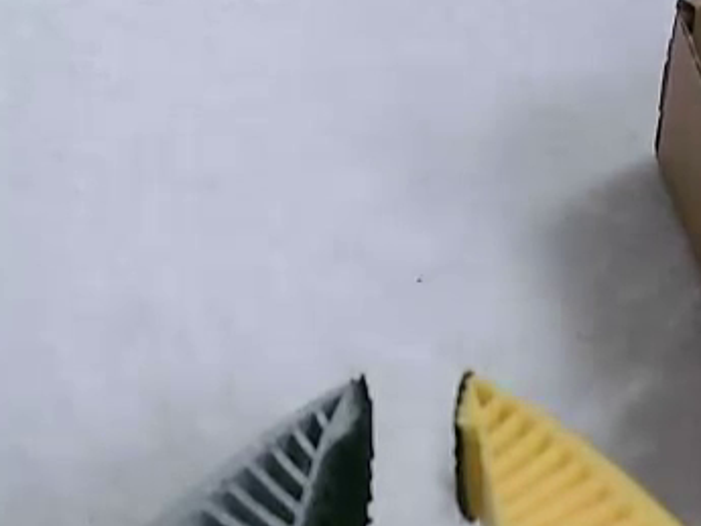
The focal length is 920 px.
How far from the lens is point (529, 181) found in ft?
0.732

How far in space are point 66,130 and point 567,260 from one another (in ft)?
0.456

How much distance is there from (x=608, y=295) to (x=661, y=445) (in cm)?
3.6

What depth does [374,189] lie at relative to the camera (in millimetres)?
229

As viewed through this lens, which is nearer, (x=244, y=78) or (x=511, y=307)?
(x=511, y=307)

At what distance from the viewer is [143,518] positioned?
0.195m

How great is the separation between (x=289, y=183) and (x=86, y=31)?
0.286 ft

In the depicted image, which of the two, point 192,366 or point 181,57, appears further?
point 181,57

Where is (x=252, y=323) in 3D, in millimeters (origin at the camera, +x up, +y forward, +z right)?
(-14, 215, -22)

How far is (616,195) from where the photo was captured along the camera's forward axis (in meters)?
0.217

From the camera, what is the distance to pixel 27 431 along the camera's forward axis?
0.210m

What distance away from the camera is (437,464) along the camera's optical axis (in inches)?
7.52

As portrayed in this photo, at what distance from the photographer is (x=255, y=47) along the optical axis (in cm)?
26.0

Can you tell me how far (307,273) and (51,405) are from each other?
6.4cm

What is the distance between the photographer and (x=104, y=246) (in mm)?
232

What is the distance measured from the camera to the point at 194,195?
0.237 m

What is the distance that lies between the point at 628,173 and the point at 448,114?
0.162 ft

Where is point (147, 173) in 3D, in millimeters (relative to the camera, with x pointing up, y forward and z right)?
(23, 242, -52)

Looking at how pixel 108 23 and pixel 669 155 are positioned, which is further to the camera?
pixel 108 23

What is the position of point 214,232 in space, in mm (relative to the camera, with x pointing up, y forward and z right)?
(8, 230, -33)

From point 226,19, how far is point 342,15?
3.4 centimetres
